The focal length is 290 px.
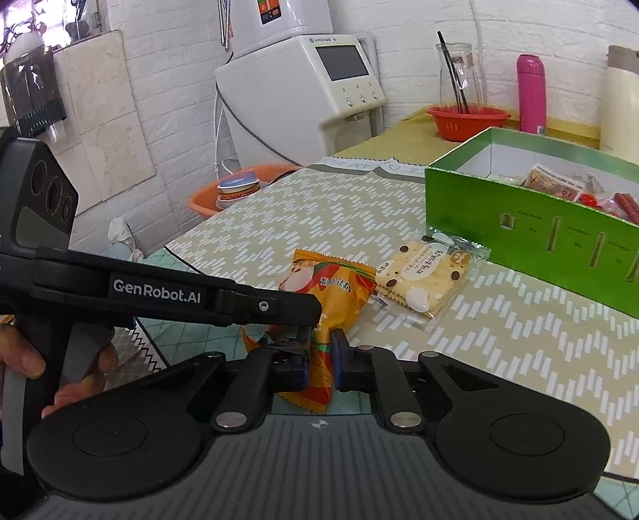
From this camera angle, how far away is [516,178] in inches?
12.79

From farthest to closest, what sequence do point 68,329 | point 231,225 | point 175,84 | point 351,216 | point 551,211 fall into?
point 175,84
point 231,225
point 351,216
point 551,211
point 68,329

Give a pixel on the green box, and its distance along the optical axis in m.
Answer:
[531,223], 0.168 m

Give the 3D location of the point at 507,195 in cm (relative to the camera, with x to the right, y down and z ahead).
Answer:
(13.0, -4.4, 17.3)

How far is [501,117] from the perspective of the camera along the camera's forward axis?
44.1 cm

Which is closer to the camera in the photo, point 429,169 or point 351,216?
point 429,169

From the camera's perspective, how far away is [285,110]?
67.6cm

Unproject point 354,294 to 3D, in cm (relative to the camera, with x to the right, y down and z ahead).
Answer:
(1.9, 2.0, 16.3)

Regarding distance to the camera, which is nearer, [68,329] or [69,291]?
[69,291]

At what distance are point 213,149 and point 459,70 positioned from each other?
0.800m

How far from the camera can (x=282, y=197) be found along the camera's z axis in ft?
1.323

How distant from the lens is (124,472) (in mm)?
33

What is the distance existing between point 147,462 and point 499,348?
0.178 metres

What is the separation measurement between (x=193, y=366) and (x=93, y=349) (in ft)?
0.226

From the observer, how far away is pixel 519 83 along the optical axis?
41.8 centimetres

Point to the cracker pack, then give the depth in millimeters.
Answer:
[427, 279], 193 millimeters

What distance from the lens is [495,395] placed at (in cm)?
5.8

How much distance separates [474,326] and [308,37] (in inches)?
26.17

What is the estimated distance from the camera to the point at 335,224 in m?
0.308
